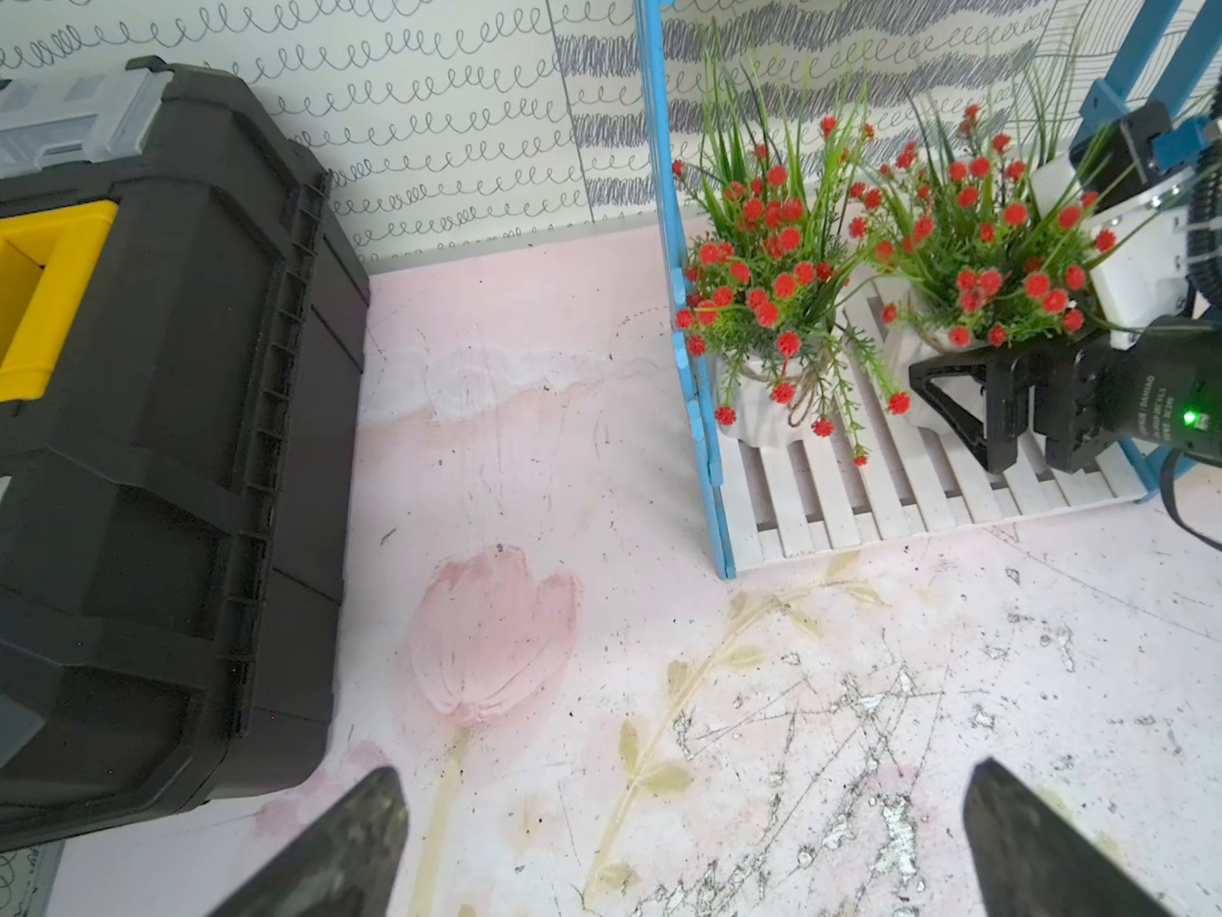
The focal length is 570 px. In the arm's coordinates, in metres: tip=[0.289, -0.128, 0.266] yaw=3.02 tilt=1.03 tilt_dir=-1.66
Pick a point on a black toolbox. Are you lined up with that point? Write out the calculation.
Black toolbox: at (130, 507)
Going straight down, the gripper lands at: (713, 837)
Error right in the image ≈ -0.237 m
Error up in the image ≈ 0.107 m
Image right, in the arm's axes = (cos(yaw), sin(yaw)) = (cos(3.02), sin(3.02)) = (-0.993, 0.121)
Image up, in the arm's axes = (-sin(yaw), cos(yaw)) = (-0.121, -0.993)
Move = error right × image right + error up × image up = -0.237 × (-0.993, 0.121) + 0.107 × (-0.121, -0.993) = (0.222, -0.135) m
New position = tip + move = (0.289, -0.128) + (0.222, -0.135) = (0.511, -0.263) m
Distance to move = √(0.222² + (-0.135)²) = 0.260 m
Lined up (within 0.02 m)? 0.260 ≥ 0.02, so no
